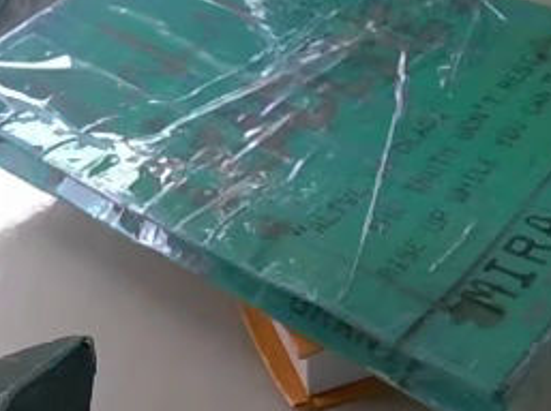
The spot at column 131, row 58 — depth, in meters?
Approximately 0.294 meters.
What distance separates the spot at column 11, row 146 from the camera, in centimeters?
The camera is 27.0 centimeters from the spot at column 11, row 146.
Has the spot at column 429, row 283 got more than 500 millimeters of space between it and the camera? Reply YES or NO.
NO
